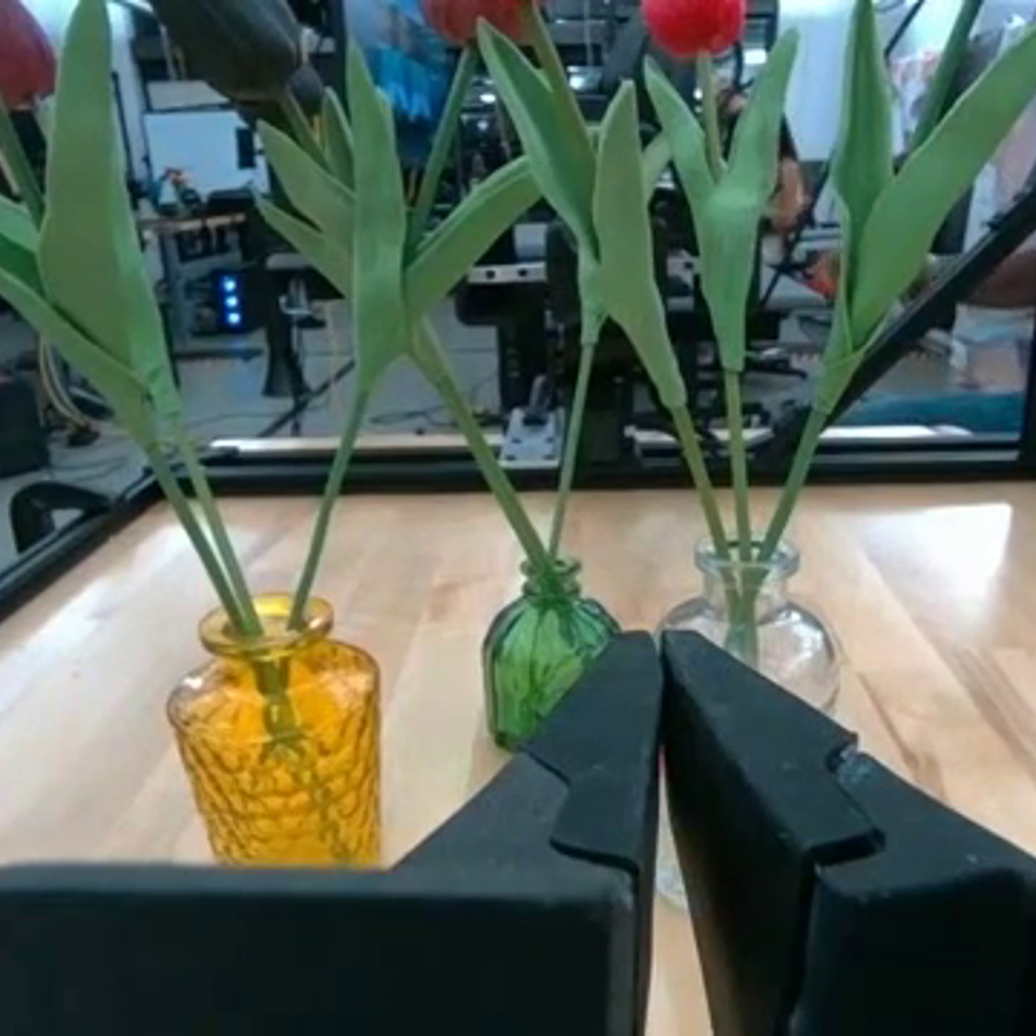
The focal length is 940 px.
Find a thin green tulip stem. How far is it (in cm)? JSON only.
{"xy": [421, 217], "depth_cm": 28.4}
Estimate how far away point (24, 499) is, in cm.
70.2
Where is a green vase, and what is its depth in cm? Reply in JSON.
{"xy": [553, 628], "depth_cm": 41.0}
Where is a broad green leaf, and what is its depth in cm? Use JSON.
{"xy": [631, 292], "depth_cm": 25.7}
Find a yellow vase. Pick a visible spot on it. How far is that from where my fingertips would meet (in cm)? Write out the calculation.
Where the fingertips would meet: at (657, 690), depth ≈ 11.0 cm
Yellow vase: at (271, 709), depth ≈ 31.6 cm
Ahead = object depth − fingertip depth = 31.6 − 11.0 = 20.6 cm
Right of the fingertips ≈ -11.2 cm
Down from the fingertips ≈ 4.3 cm
Distance = √(ahead² + right² + down²) = √(20.6² + (-11.2)² + 4.3²) = 23.8 cm
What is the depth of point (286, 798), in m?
0.322
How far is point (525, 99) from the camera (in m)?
0.250
